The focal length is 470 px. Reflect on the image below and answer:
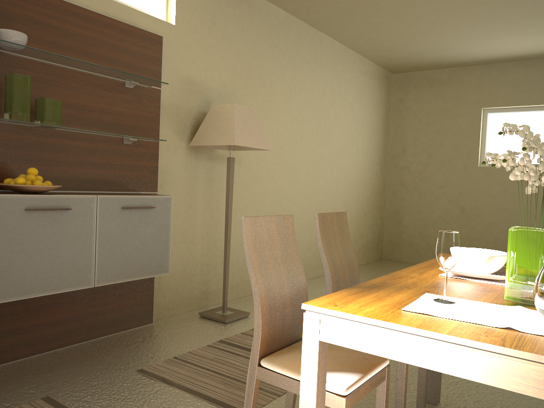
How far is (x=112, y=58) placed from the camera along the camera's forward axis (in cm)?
330

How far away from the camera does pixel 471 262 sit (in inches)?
77.4

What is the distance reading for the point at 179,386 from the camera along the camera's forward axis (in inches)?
103

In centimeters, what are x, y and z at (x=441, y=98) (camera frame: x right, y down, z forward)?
(256, -160, 710)

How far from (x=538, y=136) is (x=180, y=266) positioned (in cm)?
301

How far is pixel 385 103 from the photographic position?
7362 mm

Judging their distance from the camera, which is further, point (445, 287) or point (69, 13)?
point (69, 13)

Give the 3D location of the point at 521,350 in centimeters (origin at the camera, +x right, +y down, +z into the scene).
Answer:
(58, 34, 110)

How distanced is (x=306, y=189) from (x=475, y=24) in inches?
102

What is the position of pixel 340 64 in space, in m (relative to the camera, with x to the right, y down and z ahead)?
(0.89, -1.81, 6.10)

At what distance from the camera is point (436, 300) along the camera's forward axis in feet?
5.07

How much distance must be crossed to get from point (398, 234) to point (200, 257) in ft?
13.9

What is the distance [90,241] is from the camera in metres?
2.86

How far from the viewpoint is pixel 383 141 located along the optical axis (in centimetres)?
740

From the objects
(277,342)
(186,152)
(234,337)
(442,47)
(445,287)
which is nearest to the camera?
(445,287)

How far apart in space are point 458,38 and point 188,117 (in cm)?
360

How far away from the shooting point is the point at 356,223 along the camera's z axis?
22.3 feet

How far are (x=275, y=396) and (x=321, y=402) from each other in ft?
3.91

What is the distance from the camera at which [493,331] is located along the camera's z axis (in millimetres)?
1245

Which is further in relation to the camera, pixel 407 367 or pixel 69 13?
pixel 69 13

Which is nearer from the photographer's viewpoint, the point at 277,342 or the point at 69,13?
the point at 277,342

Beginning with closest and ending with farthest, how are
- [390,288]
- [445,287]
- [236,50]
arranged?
[445,287] → [390,288] → [236,50]

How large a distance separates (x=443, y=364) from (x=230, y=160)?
2.95 metres
